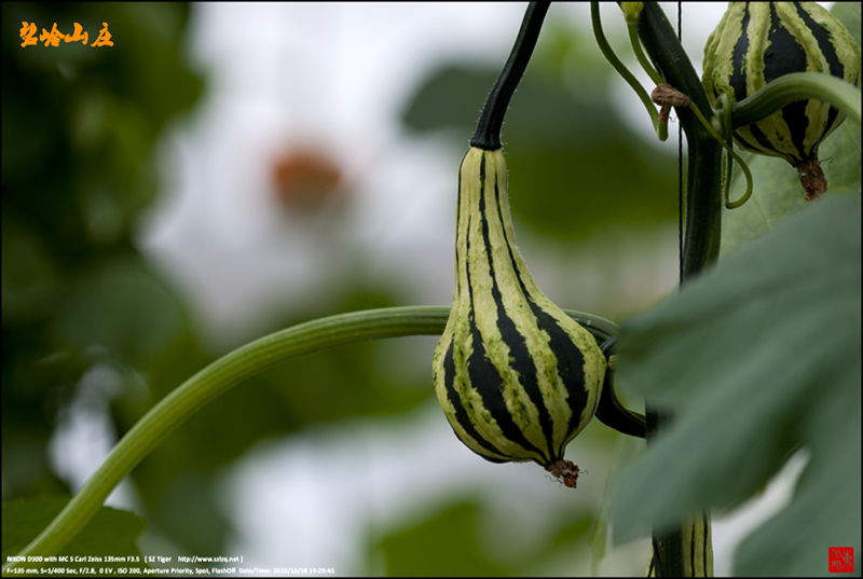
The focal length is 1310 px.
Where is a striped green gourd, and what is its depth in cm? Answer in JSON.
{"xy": [508, 341], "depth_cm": 48.9}
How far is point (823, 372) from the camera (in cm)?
45.2
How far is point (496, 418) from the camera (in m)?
0.487
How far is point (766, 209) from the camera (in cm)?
61.1
